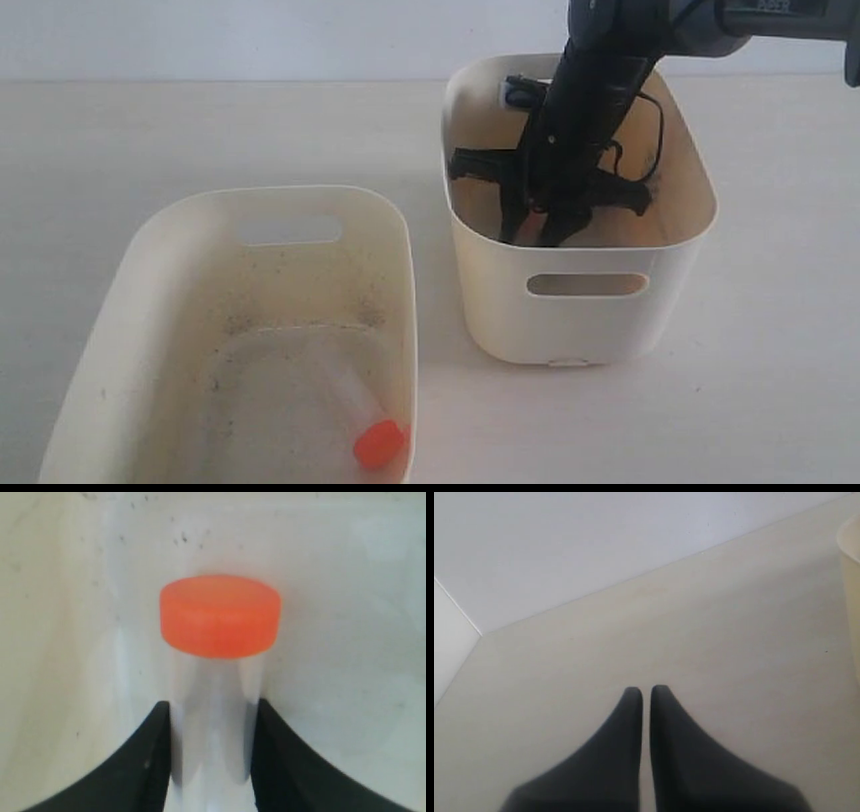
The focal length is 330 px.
Checking: how far is the round orange screw cap at x=220, y=619 from my camera right now (centimeters)? Roughly is fine. 8 centimetres or so.
Is the spot at x=371, y=667 nearer to the camera than the spot at x=96, y=747, or the other way round? The nearer one is the spot at x=371, y=667.
Say which is nearer to the lens: the spot at x=215, y=718 or the spot at x=277, y=692. Should be the spot at x=215, y=718.
Depth of the spot at x=299, y=555 from the viewer (centimeters)? Roughly is fine. I'd estimate 10 centimetres.
Estimate, in the real 3D scene, the distance from the round orange screw cap at x=220, y=619 to the spot at x=360, y=529. [centimeters] Roughly is fine. I get 5 centimetres.
Let me know the depth of the spot at x=360, y=529. [centimeters] Roughly is fine. The depth is 9 centimetres.
Compute the depth of the spot at x=342, y=646 in camera coordinates. [centimeters] Roughly is fine. Maybe 11 centimetres.
what is distance between the spot at x=277, y=692 and the spot at x=299, y=555
[centimeters] Roughly is fine. About 5 centimetres.
